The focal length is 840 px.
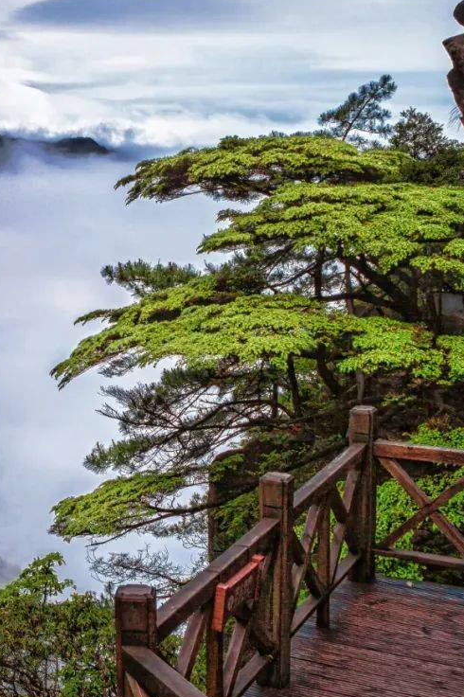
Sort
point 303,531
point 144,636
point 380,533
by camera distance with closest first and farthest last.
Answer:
point 144,636 → point 303,531 → point 380,533

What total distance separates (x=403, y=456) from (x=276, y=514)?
5.96 feet

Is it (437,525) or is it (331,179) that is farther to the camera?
(331,179)

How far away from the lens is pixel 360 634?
4.86m

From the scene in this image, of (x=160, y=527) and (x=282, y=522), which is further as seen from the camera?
(x=160, y=527)

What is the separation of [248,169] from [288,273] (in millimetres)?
2059

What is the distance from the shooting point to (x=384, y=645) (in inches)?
187

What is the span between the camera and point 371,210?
7680 millimetres

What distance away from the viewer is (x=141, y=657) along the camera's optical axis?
2818 millimetres

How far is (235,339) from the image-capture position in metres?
6.87

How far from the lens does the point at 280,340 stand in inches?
270

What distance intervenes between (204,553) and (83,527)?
17.9ft

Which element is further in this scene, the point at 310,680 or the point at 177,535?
the point at 177,535

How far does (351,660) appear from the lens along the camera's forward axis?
452 centimetres

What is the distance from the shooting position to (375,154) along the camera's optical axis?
32.9ft

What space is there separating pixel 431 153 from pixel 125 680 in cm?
1228

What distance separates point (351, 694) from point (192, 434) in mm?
6028

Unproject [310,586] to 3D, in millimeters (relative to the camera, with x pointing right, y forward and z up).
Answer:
(420, 4736, -1322)

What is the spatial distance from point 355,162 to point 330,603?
5095 millimetres

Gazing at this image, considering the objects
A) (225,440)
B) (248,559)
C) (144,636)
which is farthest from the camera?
(225,440)

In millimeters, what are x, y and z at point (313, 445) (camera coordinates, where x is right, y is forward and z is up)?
(878, 9490, -1080)

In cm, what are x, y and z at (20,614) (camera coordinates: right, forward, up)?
(-261, 1011, -329)

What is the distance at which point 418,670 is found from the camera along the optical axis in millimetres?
4502
